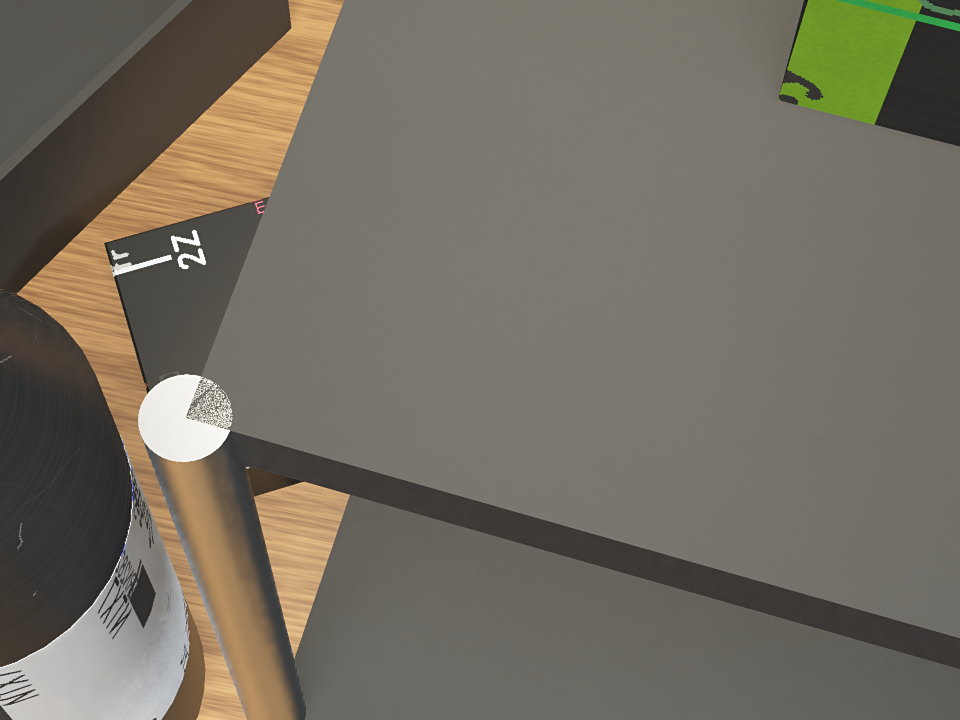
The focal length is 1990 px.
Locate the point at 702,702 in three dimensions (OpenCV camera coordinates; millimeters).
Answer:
(45, 69, 399)

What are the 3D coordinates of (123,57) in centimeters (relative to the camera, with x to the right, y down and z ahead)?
(-10.4, -8.8, 58.3)

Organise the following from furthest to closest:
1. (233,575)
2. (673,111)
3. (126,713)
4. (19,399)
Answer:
(126,713)
(19,399)
(233,575)
(673,111)

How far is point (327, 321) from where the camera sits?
10.13 inches

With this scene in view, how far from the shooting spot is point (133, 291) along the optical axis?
0.589 meters

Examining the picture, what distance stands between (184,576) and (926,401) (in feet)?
1.191

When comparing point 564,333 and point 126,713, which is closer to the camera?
point 564,333

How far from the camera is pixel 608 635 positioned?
1.326 feet

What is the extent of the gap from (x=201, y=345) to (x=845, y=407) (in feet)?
1.158

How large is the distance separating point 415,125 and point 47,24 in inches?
16.30

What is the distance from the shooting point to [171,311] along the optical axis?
58.7cm

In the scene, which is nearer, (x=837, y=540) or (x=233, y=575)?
(x=837, y=540)

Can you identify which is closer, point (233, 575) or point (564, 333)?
point (564, 333)

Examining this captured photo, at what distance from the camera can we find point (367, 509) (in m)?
0.414

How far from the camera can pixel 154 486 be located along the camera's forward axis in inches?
23.38

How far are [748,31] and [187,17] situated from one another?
34.7 centimetres

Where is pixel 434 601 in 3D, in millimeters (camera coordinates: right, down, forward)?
(-9, 49, 406)

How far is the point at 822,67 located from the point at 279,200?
0.074m

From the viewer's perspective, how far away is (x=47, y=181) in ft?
1.932

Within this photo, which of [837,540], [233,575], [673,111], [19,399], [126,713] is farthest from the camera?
[126,713]

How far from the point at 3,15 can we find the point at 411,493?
0.447 meters

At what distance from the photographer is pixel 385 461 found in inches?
9.84

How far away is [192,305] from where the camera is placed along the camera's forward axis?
588 millimetres
